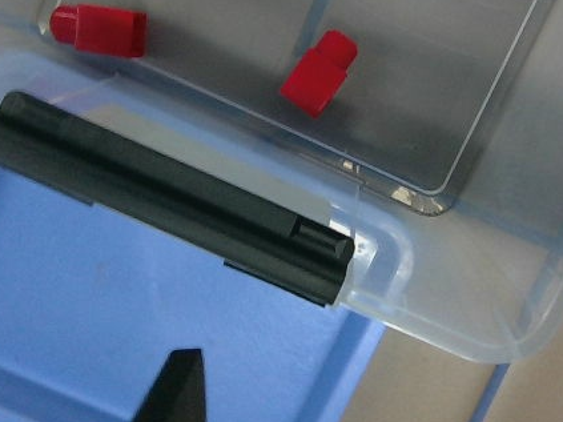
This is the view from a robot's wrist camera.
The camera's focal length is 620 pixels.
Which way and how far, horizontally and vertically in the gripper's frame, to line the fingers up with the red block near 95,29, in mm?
179 left, 99 up
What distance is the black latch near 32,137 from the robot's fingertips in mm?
204
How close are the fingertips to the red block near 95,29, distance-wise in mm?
327
